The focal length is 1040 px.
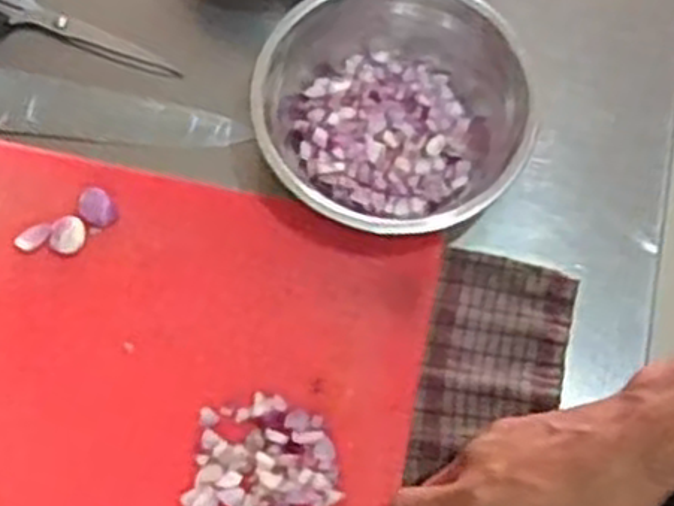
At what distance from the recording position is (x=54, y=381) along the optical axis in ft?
2.007

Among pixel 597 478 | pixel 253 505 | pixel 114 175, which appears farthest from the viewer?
pixel 114 175

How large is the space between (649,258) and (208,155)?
0.947 ft

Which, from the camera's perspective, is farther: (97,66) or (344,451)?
(97,66)

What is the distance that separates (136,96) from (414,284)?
0.229 m

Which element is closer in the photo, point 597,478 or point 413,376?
point 597,478

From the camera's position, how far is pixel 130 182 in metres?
0.650

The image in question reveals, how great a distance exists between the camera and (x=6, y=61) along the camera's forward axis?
2.287 feet

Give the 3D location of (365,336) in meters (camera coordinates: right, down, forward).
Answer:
(0.017, 0.050, 0.629)

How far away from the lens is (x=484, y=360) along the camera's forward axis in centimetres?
63.9

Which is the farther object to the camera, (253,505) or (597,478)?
(253,505)

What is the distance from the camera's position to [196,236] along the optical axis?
0.637 meters

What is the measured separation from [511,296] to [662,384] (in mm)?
161

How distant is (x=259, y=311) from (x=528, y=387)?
167 mm

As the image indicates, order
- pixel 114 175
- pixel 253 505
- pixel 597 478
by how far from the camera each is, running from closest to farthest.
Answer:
pixel 597 478 → pixel 253 505 → pixel 114 175

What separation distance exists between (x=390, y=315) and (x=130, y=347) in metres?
0.157

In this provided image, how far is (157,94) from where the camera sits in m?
0.693

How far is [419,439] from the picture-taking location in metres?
0.623

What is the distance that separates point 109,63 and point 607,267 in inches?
14.05

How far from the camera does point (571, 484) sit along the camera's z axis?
497 millimetres

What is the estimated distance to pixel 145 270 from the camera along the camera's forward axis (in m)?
0.629

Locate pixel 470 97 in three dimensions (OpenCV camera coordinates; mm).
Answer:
(90, -106, 703)

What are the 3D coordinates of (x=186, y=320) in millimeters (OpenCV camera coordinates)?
(-91, 40, 624)
